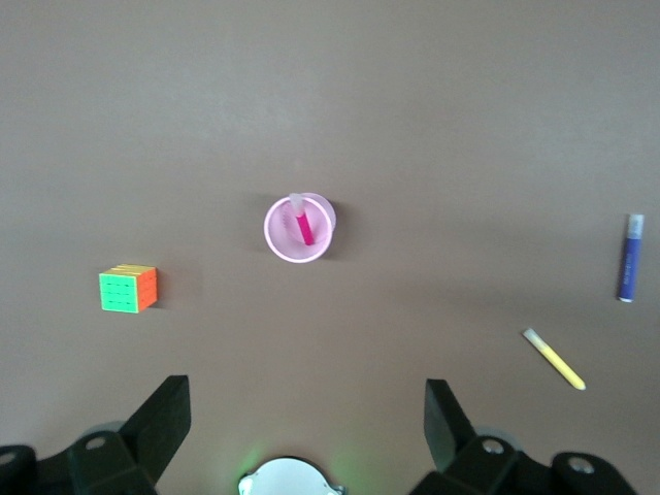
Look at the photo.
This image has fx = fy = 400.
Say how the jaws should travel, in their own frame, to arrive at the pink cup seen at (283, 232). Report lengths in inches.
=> 2.5 to the left, then 2.1 up, then 17.0 forward
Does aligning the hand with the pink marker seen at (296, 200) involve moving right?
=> no
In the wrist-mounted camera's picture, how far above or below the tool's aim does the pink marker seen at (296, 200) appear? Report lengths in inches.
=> 3.8 up
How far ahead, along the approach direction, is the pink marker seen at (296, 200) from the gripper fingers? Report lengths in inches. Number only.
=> 14.0
